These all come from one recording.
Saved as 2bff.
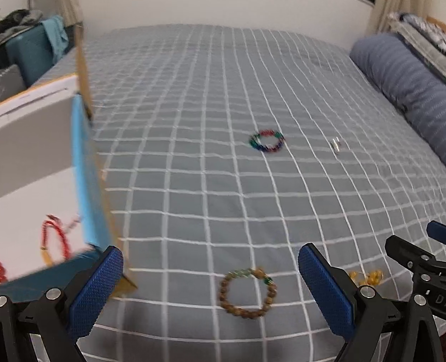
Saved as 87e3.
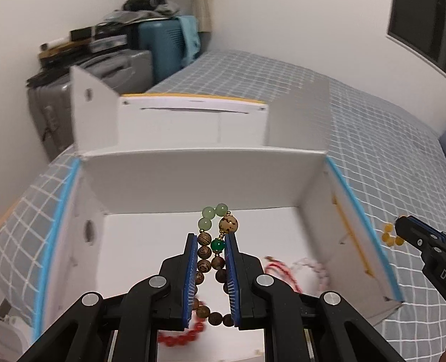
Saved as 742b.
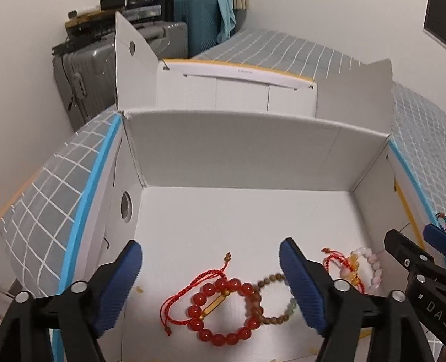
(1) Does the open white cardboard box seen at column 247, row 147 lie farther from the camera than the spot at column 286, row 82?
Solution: No
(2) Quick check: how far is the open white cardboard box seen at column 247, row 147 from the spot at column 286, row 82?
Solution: 27.2 cm
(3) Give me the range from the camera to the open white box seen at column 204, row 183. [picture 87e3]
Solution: 28.8 cm
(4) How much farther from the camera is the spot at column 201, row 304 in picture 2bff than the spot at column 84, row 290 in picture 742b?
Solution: 12.9 cm
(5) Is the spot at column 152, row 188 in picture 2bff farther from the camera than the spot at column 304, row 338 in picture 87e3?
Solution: Yes
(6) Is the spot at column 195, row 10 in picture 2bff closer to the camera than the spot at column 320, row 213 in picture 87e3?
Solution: No
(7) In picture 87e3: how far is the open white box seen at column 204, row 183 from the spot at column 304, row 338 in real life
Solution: 24.9 cm
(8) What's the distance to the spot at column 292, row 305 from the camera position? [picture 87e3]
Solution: 6.2 cm
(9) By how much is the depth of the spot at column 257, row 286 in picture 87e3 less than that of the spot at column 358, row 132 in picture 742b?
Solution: 15.1 cm
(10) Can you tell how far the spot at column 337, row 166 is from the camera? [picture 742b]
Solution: 26.8 cm
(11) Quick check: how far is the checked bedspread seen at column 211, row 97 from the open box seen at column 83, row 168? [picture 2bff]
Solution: 38.3 cm
